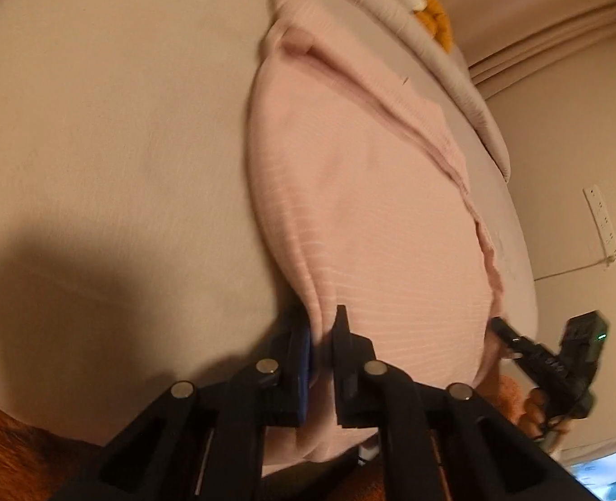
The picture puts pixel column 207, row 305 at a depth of 0.094 metres.
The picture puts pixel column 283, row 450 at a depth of 0.091 metres.
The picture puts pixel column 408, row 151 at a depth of 0.241 metres.
